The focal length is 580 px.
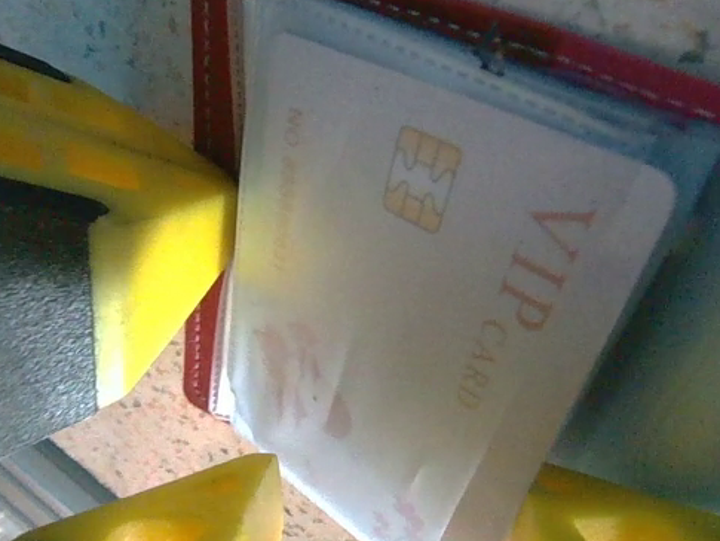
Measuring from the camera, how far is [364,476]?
97mm

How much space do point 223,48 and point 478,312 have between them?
6.3cm

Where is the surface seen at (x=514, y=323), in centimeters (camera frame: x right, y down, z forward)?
(1.8, 0.6, 6.9)

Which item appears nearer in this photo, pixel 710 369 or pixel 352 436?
pixel 710 369

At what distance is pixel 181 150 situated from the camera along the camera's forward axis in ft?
0.333

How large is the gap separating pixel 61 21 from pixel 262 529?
0.343 feet

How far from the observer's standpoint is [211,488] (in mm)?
79

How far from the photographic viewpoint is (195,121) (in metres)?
0.108

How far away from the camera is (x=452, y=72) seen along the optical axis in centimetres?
6.4

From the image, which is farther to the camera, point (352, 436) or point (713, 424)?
point (352, 436)

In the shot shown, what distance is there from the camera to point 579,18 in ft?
0.229

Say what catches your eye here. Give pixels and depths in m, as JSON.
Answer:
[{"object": "pale credit card", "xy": [447, 305], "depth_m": 0.074}]

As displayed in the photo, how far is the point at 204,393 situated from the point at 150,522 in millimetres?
70

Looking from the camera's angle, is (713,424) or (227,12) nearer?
(713,424)

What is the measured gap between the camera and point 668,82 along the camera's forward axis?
0.220ft

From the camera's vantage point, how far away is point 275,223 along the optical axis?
0.294ft

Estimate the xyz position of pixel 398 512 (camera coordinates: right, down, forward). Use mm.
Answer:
(6, 39, 95)
